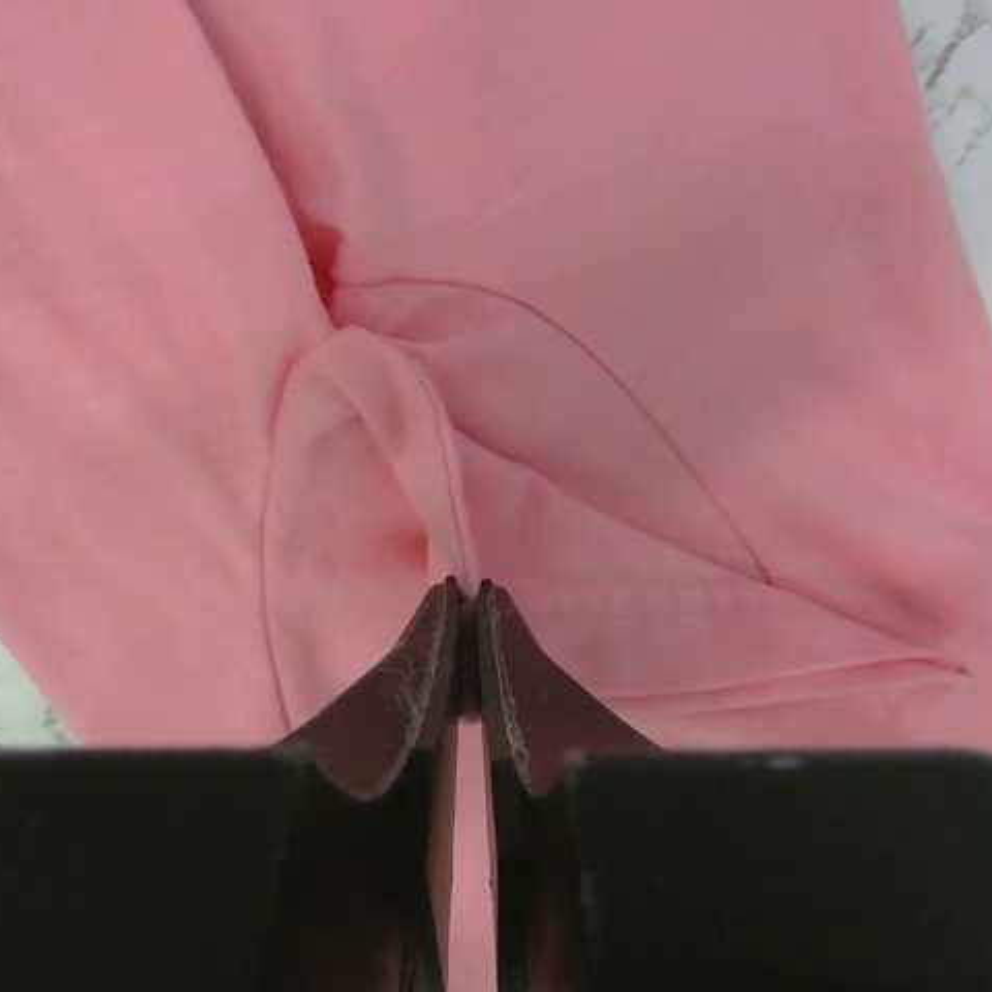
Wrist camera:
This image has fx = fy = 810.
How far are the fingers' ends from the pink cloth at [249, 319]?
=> Something like 0.066 meters.
